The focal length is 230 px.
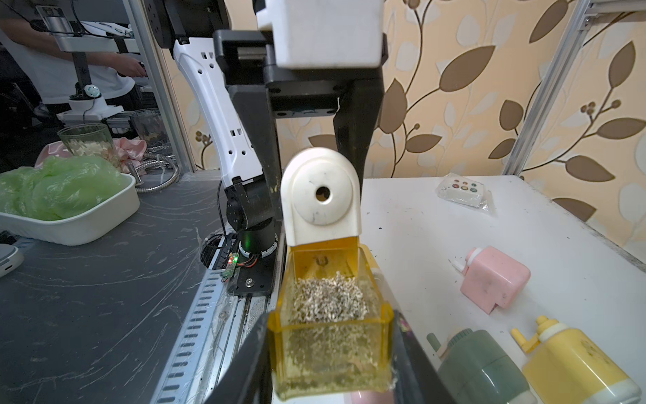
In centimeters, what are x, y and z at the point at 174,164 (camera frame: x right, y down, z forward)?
(-44.1, -10.6, 71.1)

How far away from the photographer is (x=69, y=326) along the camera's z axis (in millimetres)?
350

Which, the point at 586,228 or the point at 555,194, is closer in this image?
the point at 586,228

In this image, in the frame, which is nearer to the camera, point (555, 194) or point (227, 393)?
point (227, 393)

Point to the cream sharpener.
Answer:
(317, 217)

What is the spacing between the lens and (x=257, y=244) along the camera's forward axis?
423 mm

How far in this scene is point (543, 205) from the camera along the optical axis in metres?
0.586

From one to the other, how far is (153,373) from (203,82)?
1.149 ft

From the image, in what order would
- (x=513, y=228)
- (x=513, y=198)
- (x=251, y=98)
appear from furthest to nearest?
1. (x=513, y=198)
2. (x=513, y=228)
3. (x=251, y=98)

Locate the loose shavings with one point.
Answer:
(328, 295)

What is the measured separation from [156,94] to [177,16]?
0.384m

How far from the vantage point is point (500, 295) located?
13.04 inches

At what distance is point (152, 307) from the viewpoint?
1.219ft

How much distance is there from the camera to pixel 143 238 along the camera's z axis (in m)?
0.490

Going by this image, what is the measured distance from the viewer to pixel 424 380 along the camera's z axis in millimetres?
67

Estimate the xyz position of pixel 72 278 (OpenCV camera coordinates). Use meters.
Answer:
(-0.423, 0.120, 0.415)

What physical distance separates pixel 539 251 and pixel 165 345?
2.209 feet

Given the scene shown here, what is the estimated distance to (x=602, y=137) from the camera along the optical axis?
51.5 centimetres

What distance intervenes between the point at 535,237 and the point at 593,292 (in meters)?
0.131

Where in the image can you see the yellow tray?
(331, 353)
